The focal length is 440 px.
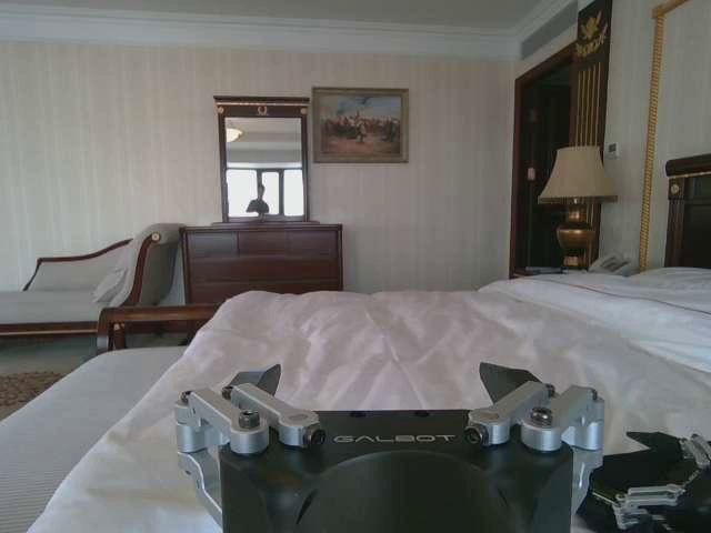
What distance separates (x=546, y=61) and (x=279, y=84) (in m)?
2.078

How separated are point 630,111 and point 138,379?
9.231 ft

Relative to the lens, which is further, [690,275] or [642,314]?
[690,275]

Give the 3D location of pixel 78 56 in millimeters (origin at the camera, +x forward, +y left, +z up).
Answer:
(3317, 2133, 1654)

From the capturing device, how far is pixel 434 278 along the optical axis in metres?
3.923

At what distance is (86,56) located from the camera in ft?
10.907

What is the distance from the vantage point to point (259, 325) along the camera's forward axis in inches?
50.81

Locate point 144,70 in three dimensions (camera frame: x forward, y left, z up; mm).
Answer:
(3393, 1659, 1577)

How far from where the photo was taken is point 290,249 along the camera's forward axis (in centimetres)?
322.9

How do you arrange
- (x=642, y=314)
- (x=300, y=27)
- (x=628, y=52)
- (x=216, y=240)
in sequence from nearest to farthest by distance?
(x=642, y=314) < (x=628, y=52) < (x=216, y=240) < (x=300, y=27)

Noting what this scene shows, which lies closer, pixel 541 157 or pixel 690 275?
pixel 690 275

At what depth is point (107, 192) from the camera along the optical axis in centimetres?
345.9

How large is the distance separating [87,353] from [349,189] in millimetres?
2315

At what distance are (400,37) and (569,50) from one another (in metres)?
1.340

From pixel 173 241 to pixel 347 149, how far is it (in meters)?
1.578

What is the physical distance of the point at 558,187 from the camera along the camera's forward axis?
258.3 centimetres

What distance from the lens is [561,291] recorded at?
1.492 meters

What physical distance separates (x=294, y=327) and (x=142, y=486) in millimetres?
804

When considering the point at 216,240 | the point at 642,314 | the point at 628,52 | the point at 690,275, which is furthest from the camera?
the point at 216,240

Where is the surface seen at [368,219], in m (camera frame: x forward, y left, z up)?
(3.782, -0.092, 0.457)

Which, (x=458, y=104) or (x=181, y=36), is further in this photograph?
(x=458, y=104)

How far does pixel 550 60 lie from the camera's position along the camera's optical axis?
10.653 ft

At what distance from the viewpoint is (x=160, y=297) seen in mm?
3255
